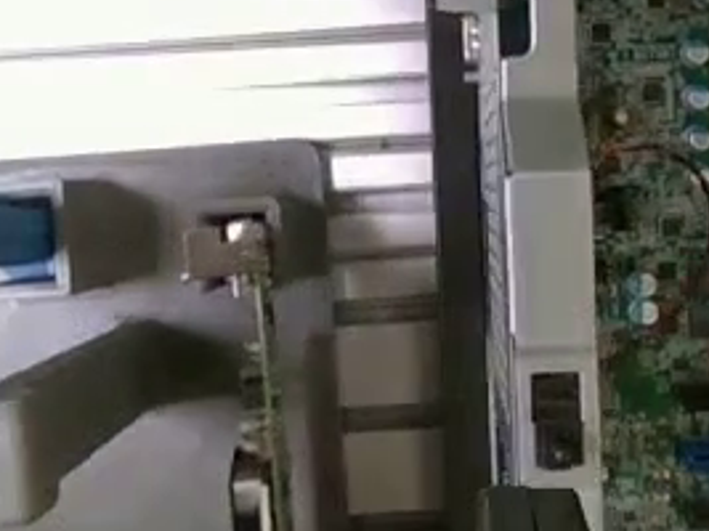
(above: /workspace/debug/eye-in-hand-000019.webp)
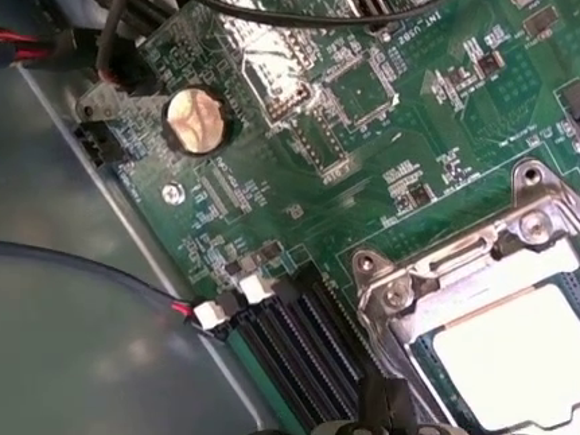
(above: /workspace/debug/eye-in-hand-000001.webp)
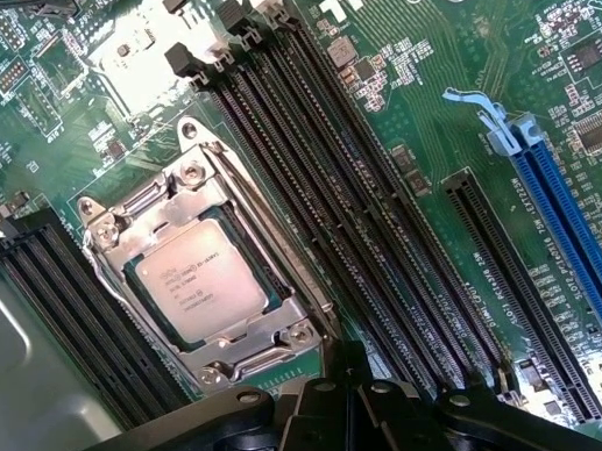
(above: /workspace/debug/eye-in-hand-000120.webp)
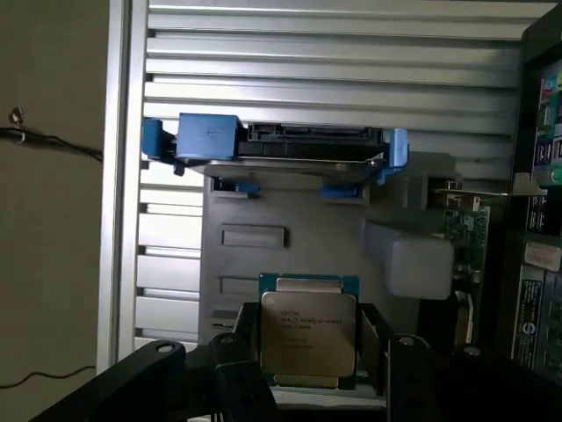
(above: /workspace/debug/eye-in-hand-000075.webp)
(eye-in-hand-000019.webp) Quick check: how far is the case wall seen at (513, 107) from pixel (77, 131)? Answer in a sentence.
The case wall seen at (513, 107) and pixel (77, 131) are 21.4 cm apart.

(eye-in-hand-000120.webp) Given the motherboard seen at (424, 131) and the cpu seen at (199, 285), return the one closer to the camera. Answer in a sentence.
Checking the motherboard seen at (424, 131) against the cpu seen at (199, 285), the one with less depth is the motherboard.

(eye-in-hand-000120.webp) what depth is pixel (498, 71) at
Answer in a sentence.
From the look of it, pixel (498, 71) is 12.8 cm from the camera.

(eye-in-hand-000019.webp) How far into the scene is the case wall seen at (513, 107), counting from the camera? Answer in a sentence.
The case wall seen at (513, 107) appears at a camera distance of 21.5 cm.

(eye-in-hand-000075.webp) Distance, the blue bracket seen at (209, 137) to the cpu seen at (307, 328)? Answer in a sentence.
Measured point to point, the blue bracket seen at (209, 137) and the cpu seen at (307, 328) are 9.0 cm apart.

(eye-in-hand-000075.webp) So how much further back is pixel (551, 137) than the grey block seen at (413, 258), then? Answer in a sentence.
The distance from the camera to pixel (551, 137) exceeds that to the grey block seen at (413, 258) by 9.3 cm.

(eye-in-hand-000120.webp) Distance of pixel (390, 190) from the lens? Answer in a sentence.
Pixel (390, 190) appears at a camera distance of 14.4 cm.

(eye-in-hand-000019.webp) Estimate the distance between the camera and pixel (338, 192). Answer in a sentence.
From where the picture was taken, pixel (338, 192) is about 37.7 cm away.

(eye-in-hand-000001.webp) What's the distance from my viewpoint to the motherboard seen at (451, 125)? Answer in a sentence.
The motherboard seen at (451, 125) has a depth from the camera of 14.9 cm.

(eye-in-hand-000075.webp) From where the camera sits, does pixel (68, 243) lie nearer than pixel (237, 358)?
no

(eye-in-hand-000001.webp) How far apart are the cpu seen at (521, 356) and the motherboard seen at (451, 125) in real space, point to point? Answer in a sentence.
The direct distance between the cpu seen at (521, 356) and the motherboard seen at (451, 125) works out to 7.1 cm.

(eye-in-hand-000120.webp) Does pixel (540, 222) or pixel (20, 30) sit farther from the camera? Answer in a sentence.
Ranking pixel (540, 222) and pixel (20, 30) by depth, the farther comes out as pixel (20, 30).

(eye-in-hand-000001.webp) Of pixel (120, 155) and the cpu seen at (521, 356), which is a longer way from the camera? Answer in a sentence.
Seen from the camera, of pixel (120, 155) and the cpu seen at (521, 356) the further one is pixel (120, 155).

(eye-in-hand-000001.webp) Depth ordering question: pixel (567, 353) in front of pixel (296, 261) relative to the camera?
yes

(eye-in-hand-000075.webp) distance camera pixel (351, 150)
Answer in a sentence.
From where the picture was taken, pixel (351, 150) is about 15.2 cm away.

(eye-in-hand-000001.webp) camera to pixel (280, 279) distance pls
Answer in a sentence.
From the look of it, pixel (280, 279) is 15.9 cm from the camera.

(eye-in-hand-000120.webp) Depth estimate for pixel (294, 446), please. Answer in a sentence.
Pixel (294, 446) lies at roughly 8.0 cm from the camera.

